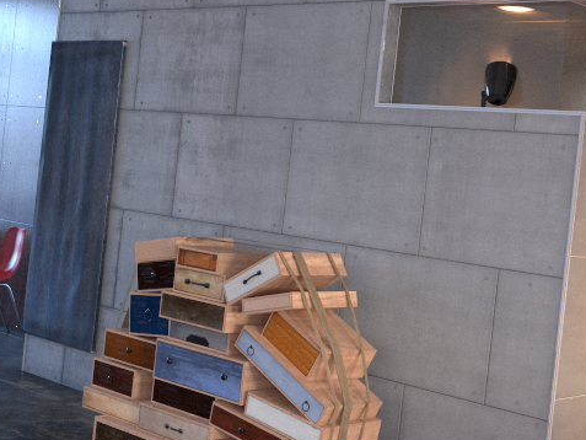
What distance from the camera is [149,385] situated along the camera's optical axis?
21.1 ft

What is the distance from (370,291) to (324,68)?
1.34 m

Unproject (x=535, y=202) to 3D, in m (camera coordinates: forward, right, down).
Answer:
(5.43, 1.20, -0.09)

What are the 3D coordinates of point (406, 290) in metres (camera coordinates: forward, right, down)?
(5.93, 0.61, 0.38)

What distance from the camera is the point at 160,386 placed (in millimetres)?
6181

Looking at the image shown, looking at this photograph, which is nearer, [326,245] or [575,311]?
[575,311]

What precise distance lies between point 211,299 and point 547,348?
1.76 metres

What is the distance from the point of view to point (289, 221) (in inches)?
256

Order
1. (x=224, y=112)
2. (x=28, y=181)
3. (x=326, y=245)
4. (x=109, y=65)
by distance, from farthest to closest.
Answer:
(x=28, y=181) → (x=109, y=65) → (x=224, y=112) → (x=326, y=245)

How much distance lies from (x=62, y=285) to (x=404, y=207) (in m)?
3.06

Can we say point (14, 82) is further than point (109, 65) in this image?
Yes

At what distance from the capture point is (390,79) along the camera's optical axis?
20.2 feet

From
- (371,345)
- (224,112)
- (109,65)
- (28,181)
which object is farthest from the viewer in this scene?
(28,181)

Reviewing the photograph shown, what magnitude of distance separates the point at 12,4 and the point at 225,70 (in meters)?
4.28

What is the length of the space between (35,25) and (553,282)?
6.39 m

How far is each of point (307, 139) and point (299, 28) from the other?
2.23 ft

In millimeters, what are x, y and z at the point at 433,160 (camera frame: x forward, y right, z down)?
(5841, 749, -320)

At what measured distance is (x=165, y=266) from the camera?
6218 mm

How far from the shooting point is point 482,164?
18.5 ft

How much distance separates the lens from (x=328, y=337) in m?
5.49

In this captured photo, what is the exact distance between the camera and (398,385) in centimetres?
594

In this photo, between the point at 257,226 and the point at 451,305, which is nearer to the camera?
the point at 451,305

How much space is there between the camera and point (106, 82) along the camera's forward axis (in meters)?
7.67
